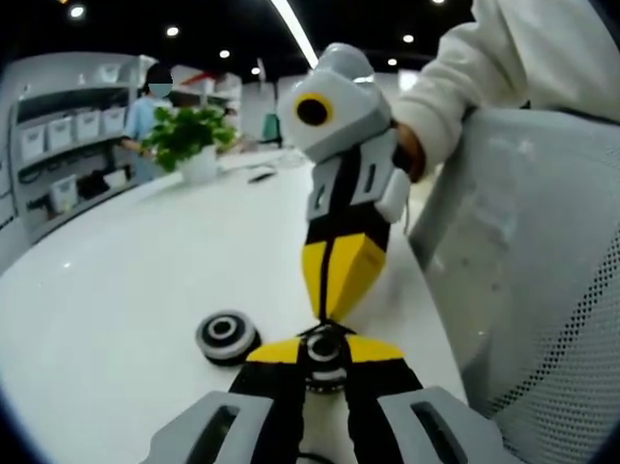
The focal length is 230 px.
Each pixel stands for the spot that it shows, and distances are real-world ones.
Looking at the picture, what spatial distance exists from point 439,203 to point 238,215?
31.5 cm

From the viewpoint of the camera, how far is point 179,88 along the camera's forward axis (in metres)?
2.368

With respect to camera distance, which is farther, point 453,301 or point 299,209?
point 299,209

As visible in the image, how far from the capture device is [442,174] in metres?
0.248

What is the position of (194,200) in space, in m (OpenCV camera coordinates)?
(-0.289, -0.078, 0.518)

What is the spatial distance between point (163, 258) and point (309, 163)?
29.79 inches

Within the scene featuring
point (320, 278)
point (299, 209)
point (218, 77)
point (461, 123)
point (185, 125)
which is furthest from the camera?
point (218, 77)

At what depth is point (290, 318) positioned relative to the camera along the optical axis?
0.547ft

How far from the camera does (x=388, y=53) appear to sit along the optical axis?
3217 mm

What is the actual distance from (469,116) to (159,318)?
40.4 cm

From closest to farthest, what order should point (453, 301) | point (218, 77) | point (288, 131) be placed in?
1. point (288, 131)
2. point (453, 301)
3. point (218, 77)

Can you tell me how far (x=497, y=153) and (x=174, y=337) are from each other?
34.8 cm

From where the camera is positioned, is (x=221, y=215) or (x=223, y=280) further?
(x=221, y=215)

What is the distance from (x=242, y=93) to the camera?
174.07 inches

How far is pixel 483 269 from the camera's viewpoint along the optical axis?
165 mm

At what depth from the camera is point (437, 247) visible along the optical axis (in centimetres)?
24.7

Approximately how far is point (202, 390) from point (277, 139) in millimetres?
2130

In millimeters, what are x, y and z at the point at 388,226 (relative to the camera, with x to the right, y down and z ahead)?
(47, -3, 132)

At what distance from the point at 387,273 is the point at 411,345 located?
8.8cm

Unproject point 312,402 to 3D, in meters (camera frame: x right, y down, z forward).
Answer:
(0.001, 0.096, 0.103)

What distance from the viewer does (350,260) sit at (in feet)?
0.379

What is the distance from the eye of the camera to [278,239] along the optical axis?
0.959 ft

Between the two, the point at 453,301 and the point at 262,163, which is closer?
the point at 453,301
